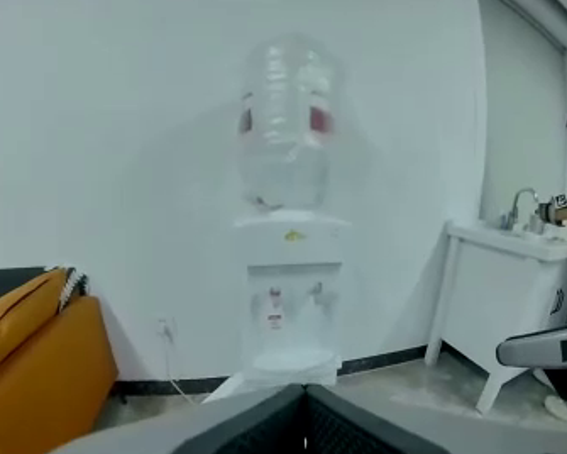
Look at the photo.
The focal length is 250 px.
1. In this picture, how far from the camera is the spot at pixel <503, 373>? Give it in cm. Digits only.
75.8
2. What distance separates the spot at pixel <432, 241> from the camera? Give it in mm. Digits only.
1121
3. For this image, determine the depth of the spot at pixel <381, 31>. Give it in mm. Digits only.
946
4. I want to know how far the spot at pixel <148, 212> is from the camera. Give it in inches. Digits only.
35.5
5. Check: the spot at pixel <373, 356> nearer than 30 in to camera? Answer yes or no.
no
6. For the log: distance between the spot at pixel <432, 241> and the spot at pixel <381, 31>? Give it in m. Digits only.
0.986
